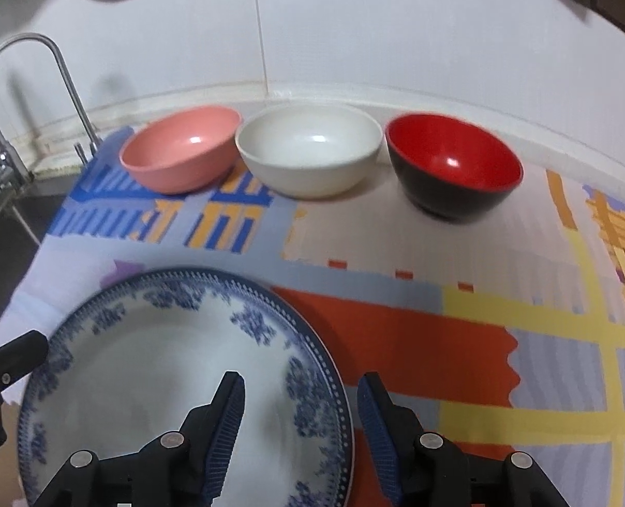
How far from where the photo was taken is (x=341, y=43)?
0.296 metres

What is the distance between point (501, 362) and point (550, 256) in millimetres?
134

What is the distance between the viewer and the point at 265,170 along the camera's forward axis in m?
0.240

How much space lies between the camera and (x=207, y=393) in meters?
0.163

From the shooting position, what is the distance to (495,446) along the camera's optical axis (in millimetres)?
142

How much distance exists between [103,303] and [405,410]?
0.658ft

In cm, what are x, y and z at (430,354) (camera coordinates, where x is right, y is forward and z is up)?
(7.5, 18.5, -6.2)

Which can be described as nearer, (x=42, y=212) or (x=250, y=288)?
(x=250, y=288)

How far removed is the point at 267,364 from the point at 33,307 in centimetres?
25.0

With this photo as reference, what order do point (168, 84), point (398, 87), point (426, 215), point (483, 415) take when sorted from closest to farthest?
point (483, 415) → point (426, 215) → point (398, 87) → point (168, 84)

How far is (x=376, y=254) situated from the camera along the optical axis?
0.239 metres

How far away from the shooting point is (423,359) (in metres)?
0.183

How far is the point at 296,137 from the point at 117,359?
0.258 metres

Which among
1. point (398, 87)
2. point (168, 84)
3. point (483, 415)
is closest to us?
point (483, 415)

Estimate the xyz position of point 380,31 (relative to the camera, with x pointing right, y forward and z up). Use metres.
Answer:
(0.073, 0.277, 0.241)

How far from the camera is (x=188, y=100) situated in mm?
370

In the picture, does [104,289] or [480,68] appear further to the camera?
[480,68]

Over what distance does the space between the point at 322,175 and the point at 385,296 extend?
0.100 metres

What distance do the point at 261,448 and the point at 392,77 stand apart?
14.45 inches

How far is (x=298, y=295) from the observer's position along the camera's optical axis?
21.7cm

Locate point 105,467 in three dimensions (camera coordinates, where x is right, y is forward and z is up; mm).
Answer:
(-55, 56, -54)

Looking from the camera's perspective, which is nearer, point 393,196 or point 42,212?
point 393,196

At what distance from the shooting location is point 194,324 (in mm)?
182
